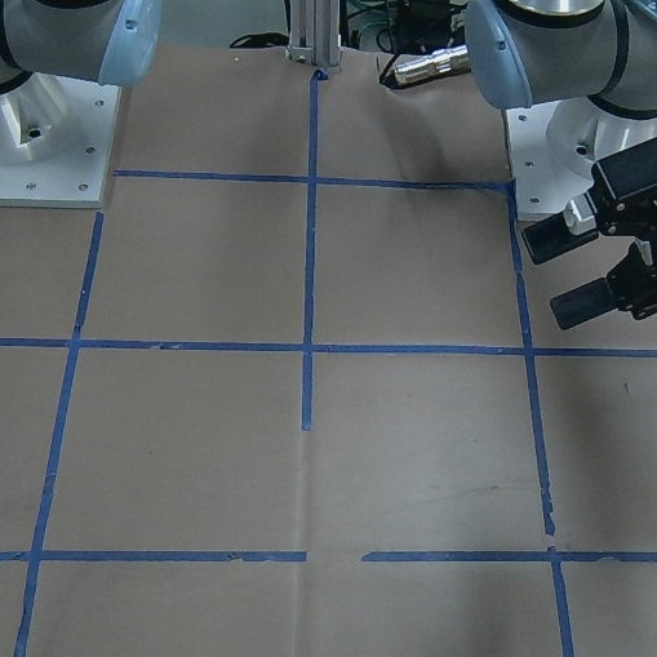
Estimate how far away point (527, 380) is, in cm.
96.4
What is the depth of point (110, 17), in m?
0.89
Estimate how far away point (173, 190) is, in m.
1.08
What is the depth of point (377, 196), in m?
1.09
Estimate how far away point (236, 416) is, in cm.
93.0
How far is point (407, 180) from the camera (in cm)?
109.9
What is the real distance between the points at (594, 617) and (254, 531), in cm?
32.9
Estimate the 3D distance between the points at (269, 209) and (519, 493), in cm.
45.1
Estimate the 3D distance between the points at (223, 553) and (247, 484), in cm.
7.4
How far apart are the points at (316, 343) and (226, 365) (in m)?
0.10
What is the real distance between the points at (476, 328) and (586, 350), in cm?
12.3
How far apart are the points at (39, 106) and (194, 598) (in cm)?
61.2
